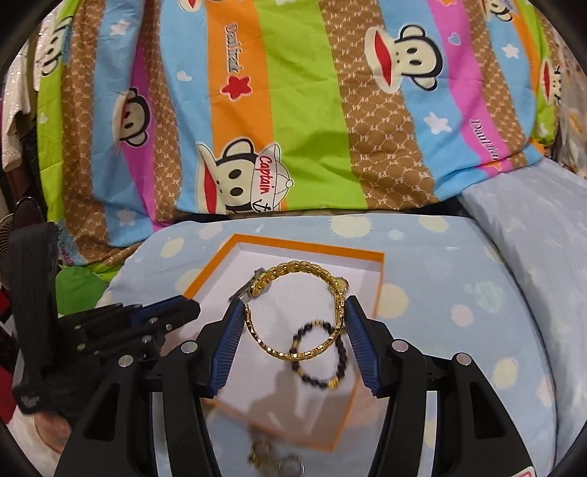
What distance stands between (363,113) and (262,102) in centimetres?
20.8

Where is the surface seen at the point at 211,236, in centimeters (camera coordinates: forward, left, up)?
(37.3, 14.4, 1.7)

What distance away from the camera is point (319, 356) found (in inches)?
7.65

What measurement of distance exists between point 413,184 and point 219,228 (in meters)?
0.348

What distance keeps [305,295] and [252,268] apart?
0.289 ft

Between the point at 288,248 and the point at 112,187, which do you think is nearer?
the point at 288,248

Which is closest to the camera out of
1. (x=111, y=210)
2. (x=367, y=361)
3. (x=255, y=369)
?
(x=367, y=361)

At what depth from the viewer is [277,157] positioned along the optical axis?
1.399 feet

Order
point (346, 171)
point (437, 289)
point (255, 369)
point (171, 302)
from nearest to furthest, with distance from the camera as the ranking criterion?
point (171, 302), point (255, 369), point (437, 289), point (346, 171)

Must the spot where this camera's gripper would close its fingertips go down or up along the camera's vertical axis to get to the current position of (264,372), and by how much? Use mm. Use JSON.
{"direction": "down", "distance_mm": 81}

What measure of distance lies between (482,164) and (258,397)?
0.534 m

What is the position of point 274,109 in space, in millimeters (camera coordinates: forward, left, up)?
(405, 41, 283)

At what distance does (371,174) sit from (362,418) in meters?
0.374

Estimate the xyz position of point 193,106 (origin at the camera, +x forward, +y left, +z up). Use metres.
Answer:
(0.392, 0.220, 0.307)

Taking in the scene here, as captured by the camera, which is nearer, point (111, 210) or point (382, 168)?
point (382, 168)

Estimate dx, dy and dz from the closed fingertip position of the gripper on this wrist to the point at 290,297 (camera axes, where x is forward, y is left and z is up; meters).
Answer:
(0.125, 0.006, -0.020)

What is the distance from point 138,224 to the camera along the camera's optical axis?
530mm

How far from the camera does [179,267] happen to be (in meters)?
0.326

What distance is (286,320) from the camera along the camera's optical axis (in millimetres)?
231

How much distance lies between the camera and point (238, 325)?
0.351 feet

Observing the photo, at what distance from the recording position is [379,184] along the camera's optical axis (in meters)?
0.388

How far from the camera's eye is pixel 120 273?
34.3 centimetres

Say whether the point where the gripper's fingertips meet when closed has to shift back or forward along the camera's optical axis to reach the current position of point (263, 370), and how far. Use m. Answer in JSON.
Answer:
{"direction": "forward", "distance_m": 0.062}

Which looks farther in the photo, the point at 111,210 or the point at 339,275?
the point at 111,210

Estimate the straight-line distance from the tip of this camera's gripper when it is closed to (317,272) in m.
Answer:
0.027

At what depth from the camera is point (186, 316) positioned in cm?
16.4

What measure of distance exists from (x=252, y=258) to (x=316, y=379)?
0.616 feet
